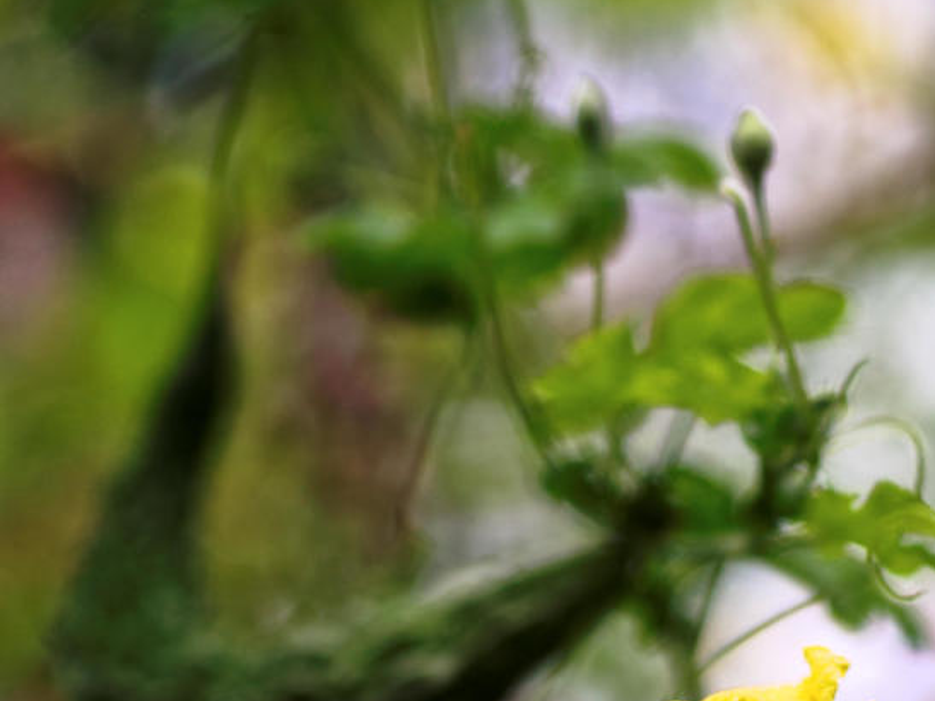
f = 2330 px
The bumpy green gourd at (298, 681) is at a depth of 27.7 cm.
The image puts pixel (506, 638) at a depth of 26.5 cm.
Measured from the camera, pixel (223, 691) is 28.8 cm away.
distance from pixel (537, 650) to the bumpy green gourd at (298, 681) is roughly 3.1 cm
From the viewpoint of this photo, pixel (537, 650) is 26.7 cm away.
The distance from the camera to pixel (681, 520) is 26.8 cm.
